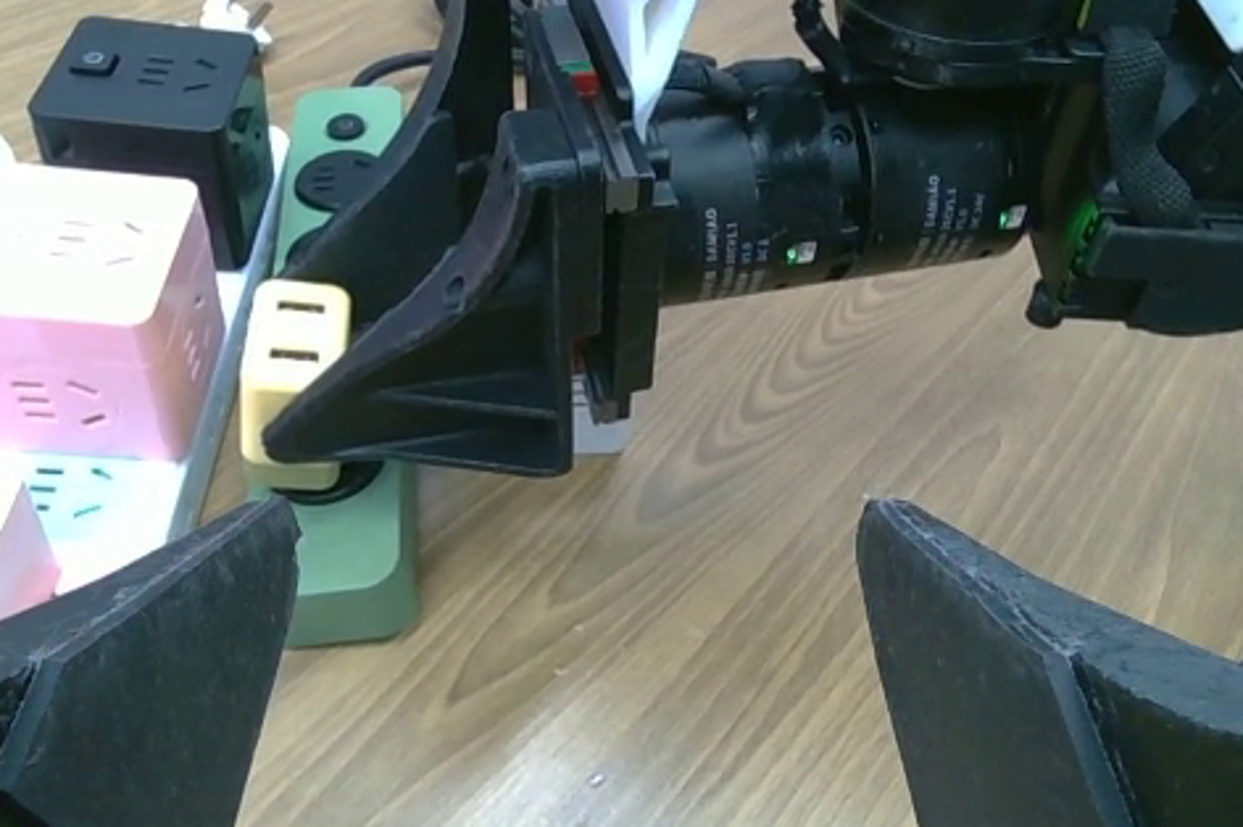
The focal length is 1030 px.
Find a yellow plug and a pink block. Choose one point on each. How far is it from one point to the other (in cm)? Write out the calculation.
Yellow plug: at (304, 320), depth ≈ 27.3 cm
Pink block: at (69, 288), depth ≈ 26.2 cm
Difference in the image plane ≈ 5.8 cm
Depth difference = 27.3 - 26.2 = 1.1 cm
Distance = √(difference in the image plane² + depth difference²) = √(5.8² + 1.1²) = 5.9 cm
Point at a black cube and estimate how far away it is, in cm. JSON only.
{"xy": [164, 101], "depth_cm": 32.0}
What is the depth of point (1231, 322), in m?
0.251
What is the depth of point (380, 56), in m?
0.515
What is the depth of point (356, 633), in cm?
29.7
